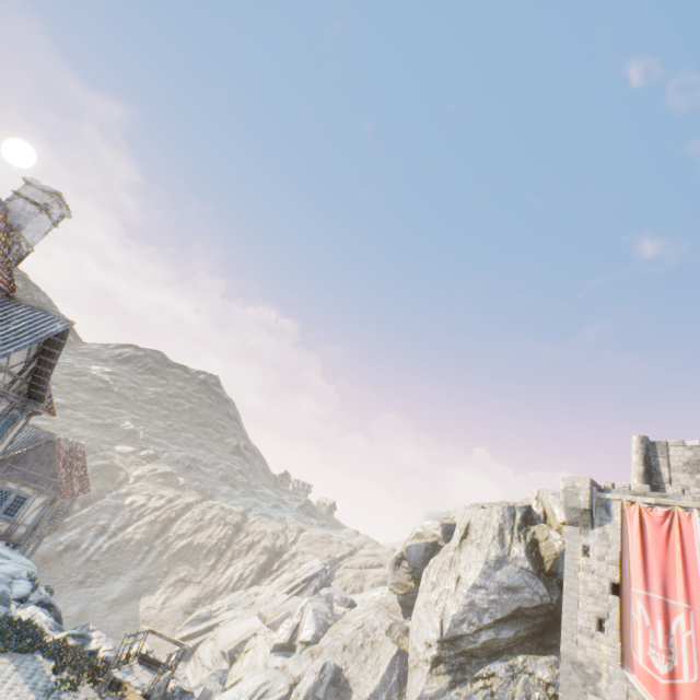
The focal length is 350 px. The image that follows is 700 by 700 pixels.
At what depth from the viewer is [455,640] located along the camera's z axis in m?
22.9

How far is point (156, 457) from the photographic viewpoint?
238ft

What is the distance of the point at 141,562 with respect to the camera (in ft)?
143

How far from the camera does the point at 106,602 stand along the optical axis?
36.6m

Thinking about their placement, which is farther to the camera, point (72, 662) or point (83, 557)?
point (83, 557)

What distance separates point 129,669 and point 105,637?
11.1ft

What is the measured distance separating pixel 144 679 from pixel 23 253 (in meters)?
16.3

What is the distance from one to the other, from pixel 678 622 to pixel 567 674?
6150mm

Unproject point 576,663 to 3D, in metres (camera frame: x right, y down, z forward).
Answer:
(11.79, 16.28, 18.19)

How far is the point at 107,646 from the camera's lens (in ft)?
43.7

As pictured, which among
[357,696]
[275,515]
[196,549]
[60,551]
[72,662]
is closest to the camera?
[72,662]

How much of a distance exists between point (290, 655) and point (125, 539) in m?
28.0

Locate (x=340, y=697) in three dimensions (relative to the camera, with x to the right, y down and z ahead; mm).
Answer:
(-672, 25084, 25281)

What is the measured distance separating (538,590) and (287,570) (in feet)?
127

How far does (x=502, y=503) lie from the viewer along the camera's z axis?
32.6 m

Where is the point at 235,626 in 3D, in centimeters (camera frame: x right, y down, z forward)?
(-1159, 2801, 3550)

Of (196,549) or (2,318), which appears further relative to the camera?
(196,549)

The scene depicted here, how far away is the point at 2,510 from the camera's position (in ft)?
68.3

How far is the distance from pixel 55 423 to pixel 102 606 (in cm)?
4033

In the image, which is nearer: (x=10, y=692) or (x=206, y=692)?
(x=10, y=692)

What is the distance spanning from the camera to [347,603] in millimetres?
35906

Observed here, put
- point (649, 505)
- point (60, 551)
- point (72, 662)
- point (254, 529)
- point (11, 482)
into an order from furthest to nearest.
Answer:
point (254, 529)
point (60, 551)
point (11, 482)
point (649, 505)
point (72, 662)

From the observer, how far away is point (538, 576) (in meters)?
22.7
